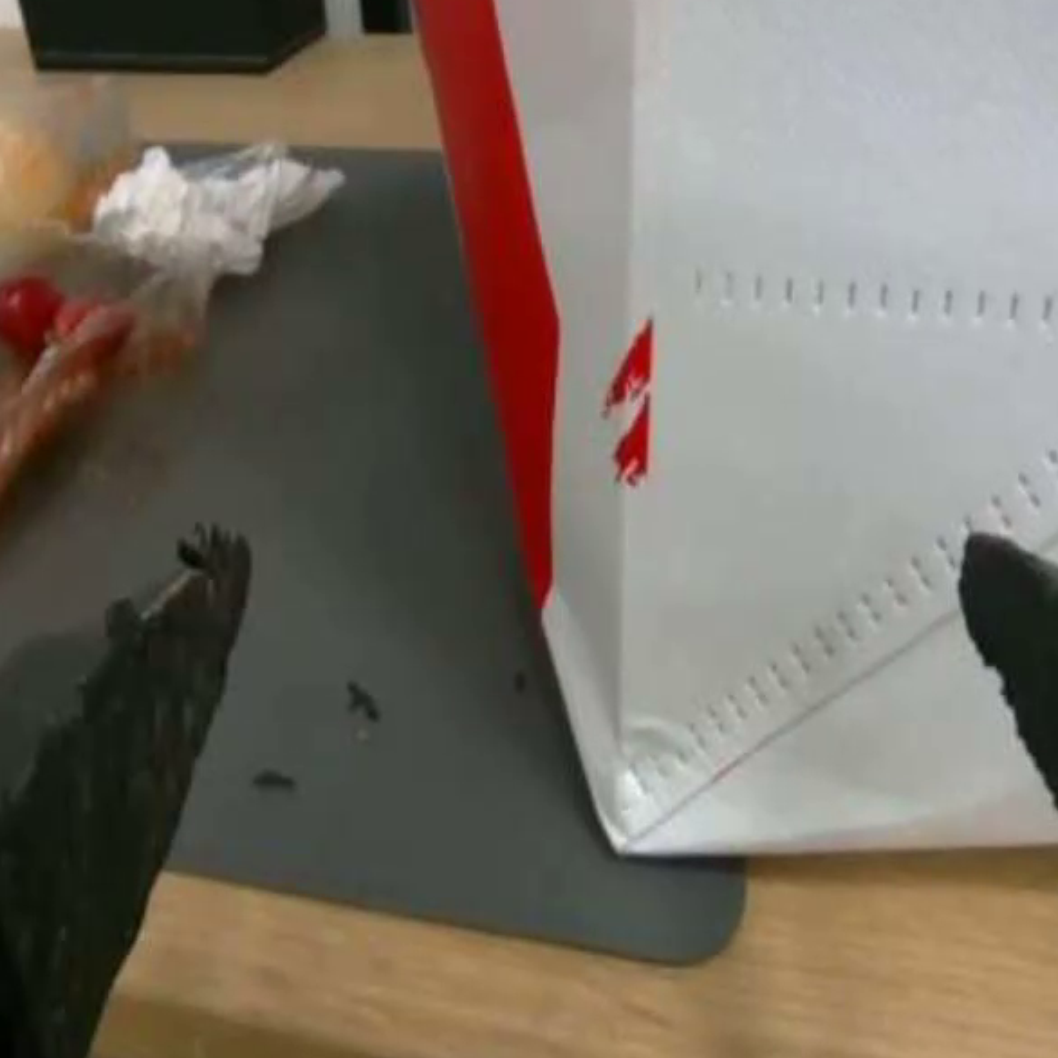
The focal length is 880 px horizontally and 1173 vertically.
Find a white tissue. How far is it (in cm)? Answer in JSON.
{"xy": [208, 215], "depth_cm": 40.4}
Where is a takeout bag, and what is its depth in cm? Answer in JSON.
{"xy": [887, 237], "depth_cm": 13.7}
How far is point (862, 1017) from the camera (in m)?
0.169
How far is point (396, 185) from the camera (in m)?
0.490
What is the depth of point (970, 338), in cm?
14.0
